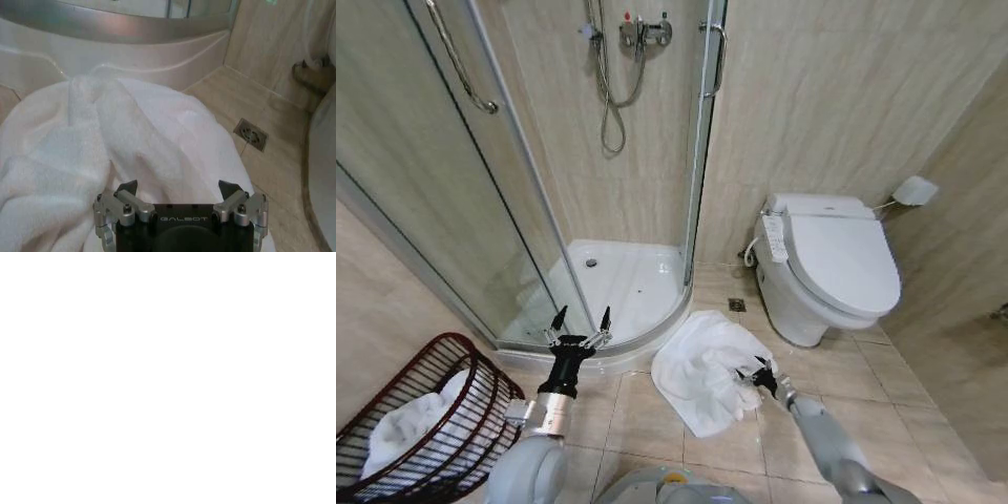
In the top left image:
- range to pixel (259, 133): 516 mm
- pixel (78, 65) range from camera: 426 mm
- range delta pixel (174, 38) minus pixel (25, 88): 102 mm
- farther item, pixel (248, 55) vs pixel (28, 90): pixel (248, 55)
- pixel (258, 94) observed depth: 680 mm
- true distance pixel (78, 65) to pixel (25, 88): 144 mm
